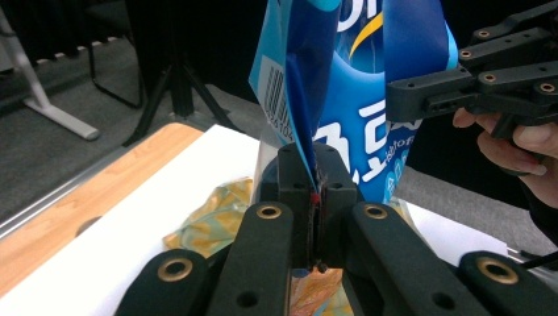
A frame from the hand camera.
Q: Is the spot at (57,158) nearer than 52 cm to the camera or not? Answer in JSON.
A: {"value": false}
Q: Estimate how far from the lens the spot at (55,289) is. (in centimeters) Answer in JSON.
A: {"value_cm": 30.1}
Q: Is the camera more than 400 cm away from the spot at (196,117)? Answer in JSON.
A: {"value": false}
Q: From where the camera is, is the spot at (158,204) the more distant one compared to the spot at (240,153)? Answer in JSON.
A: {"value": false}
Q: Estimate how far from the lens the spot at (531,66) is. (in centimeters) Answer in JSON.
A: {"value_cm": 13.9}
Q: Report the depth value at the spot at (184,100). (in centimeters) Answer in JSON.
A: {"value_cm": 149.4}
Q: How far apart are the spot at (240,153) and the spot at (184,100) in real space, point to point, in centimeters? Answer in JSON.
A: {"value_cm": 113.4}
